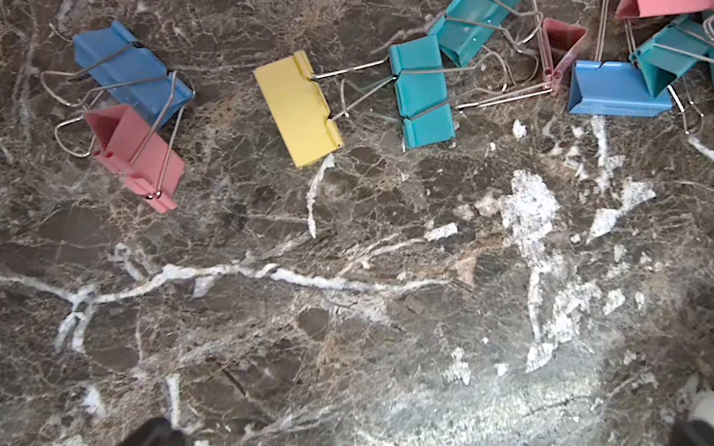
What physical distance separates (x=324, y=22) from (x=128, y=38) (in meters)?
0.097

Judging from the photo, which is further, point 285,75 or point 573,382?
point 573,382

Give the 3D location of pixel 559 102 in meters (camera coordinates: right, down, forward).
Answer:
(0.114, -0.063, 0.268)

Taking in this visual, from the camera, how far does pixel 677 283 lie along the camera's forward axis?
0.274 m

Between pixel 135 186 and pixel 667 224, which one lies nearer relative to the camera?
pixel 135 186

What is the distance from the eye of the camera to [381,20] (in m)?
0.268

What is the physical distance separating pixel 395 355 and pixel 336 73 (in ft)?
0.469

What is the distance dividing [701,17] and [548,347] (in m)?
0.191

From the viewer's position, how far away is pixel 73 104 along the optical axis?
0.276 metres

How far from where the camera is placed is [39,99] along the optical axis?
0.277 metres

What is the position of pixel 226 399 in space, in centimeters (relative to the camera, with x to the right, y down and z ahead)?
(-6.4, 8.3, 28.6)

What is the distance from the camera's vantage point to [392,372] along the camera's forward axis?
28.3cm

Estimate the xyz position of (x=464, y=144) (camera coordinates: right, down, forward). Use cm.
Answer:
(5.9, -4.1, 27.2)

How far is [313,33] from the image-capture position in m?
0.269

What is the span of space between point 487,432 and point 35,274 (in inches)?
9.64

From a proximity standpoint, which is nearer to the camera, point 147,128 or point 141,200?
point 147,128

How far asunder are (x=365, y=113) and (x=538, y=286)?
5.14 inches

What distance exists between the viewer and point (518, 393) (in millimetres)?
282

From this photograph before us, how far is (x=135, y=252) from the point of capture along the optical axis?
0.923 ft

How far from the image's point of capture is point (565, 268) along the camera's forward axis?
0.903 ft
